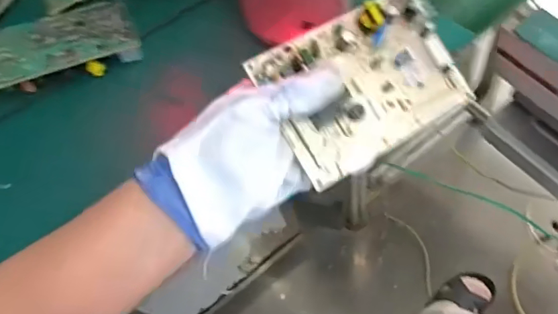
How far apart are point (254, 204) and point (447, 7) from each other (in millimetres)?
342

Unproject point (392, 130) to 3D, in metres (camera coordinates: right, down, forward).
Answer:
(0.081, -0.019, 0.348)

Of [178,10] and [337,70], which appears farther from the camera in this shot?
[178,10]

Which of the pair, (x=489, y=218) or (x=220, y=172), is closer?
(x=220, y=172)

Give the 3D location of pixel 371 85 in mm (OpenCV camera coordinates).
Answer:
(68, -51, 355)

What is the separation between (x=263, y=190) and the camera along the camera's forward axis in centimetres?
32.0

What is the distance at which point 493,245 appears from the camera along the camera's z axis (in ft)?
3.690

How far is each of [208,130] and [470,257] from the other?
1.007 metres

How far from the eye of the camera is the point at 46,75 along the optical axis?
1.607 feet

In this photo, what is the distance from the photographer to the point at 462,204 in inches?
45.58

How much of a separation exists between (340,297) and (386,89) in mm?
849

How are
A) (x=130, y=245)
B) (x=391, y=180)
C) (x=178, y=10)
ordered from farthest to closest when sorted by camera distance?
(x=391, y=180) → (x=178, y=10) → (x=130, y=245)

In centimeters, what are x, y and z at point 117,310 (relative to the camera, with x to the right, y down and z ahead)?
(-9.4, 9.1, 31.2)

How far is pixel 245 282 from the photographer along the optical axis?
3.531ft

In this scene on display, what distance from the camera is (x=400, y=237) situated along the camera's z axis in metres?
1.084

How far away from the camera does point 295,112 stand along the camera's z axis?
1.040 feet

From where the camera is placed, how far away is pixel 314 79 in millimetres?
319

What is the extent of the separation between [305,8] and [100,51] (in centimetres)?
19.7

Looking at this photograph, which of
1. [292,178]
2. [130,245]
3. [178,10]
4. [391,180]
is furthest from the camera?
[391,180]

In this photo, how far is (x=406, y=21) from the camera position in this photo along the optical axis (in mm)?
362

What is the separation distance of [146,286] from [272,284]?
84.8cm

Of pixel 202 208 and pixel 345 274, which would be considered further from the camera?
pixel 345 274

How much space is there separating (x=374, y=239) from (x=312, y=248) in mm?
144
